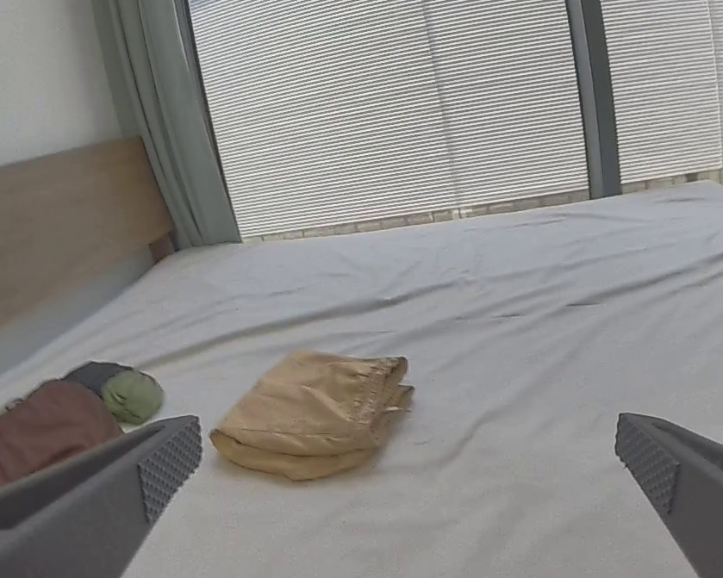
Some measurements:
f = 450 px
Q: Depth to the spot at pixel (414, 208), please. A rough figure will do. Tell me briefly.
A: 159 cm from the camera.
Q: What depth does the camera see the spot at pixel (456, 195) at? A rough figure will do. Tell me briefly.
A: Its depth is about 154 cm.
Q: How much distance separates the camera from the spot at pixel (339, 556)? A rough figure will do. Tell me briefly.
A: Looks like 46 cm.
